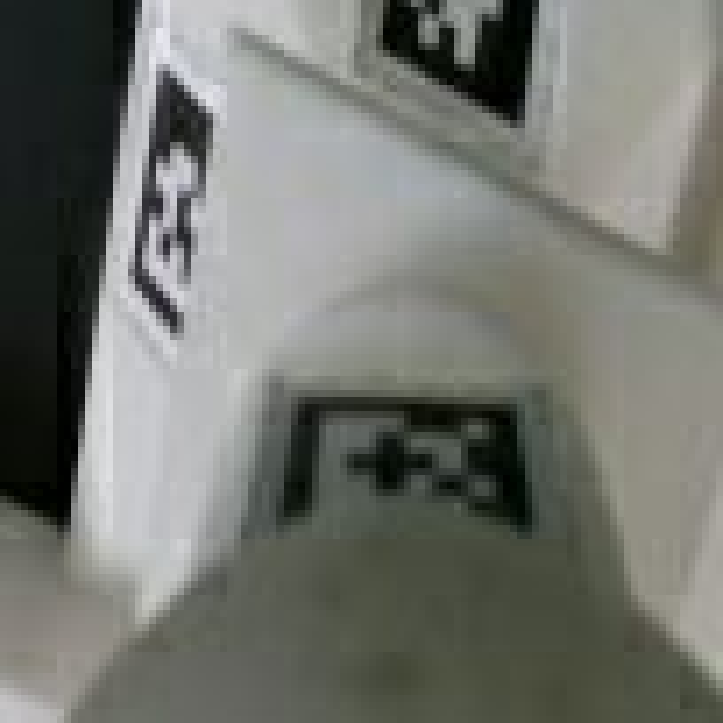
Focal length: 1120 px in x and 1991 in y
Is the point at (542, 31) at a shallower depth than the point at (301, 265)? No.
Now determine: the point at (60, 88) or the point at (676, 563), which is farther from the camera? The point at (60, 88).
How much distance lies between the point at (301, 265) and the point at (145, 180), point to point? About 55 millimeters.
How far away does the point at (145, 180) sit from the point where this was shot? About 165 millimeters.
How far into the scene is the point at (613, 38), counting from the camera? About 158 millimeters.
